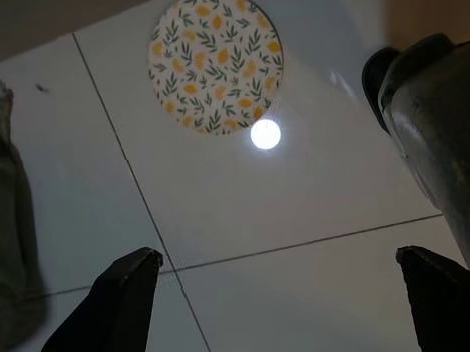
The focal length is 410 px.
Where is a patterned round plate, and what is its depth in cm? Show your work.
Pixel: (214, 48)
Edges: (153, 34), (276, 89)
Apparent span = √((276 − 153)² + (89 − 34)²) = 135 px
Physical span ≈ 19.2 cm
Depth = focal length × physical span ÷ apparent span = 410 × 19.2 ÷ 135 = 58.3 cm
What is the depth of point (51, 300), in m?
0.80
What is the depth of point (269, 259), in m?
0.70
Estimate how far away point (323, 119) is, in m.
0.60
